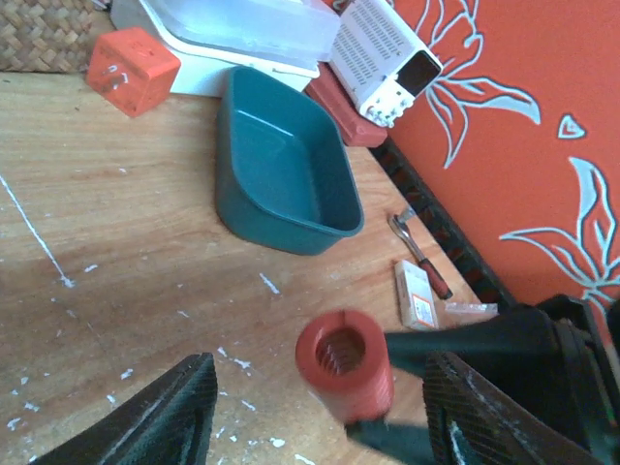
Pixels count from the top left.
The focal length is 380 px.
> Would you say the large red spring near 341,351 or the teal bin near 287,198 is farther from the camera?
the teal bin
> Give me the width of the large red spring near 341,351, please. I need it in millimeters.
27 mm
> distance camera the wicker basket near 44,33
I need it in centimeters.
31.8 cm
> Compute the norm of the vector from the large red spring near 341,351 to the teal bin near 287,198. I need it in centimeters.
35.5 cm
